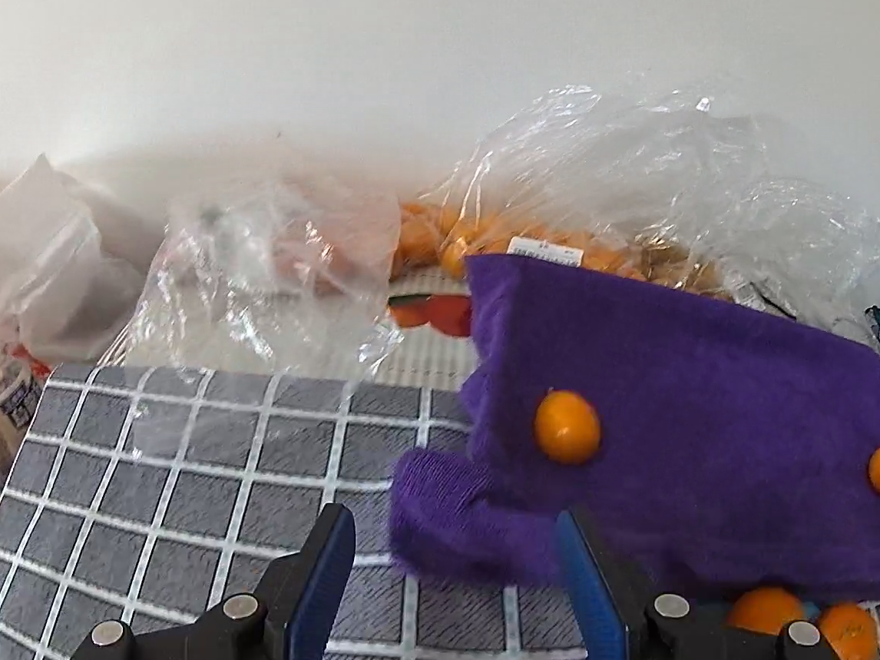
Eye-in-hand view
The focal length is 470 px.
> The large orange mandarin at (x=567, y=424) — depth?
21.8 cm.
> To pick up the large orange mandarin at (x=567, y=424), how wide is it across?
3.2 cm.
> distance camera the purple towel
26.0 cm.
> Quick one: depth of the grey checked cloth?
20.2 cm.
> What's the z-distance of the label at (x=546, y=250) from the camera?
34.1 cm.
